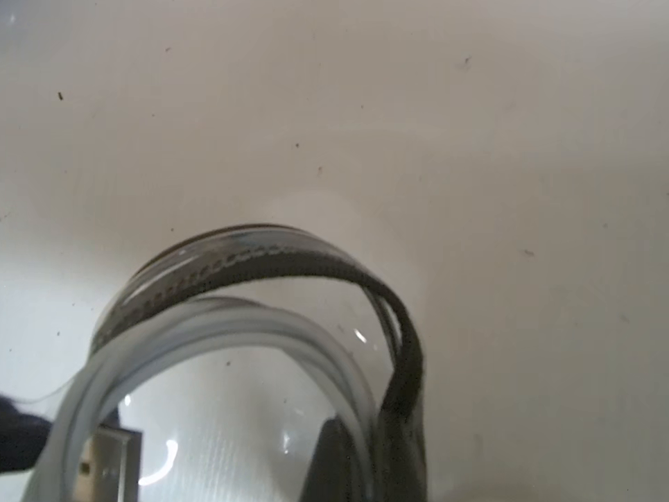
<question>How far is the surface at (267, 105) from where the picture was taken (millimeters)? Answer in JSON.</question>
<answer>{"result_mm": 152}</answer>
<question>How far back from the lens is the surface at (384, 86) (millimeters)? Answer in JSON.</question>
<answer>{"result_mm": 139}</answer>
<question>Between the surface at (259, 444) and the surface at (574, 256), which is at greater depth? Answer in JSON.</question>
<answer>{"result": "surface at (259, 444)"}</answer>
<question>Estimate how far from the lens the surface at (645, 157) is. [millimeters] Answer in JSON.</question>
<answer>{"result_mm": 117}</answer>
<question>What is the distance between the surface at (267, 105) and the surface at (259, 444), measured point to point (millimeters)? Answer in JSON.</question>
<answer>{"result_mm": 100}</answer>
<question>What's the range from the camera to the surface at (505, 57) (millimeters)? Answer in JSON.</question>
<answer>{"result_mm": 128}</answer>
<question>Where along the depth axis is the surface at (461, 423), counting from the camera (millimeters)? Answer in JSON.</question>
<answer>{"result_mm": 133}</answer>
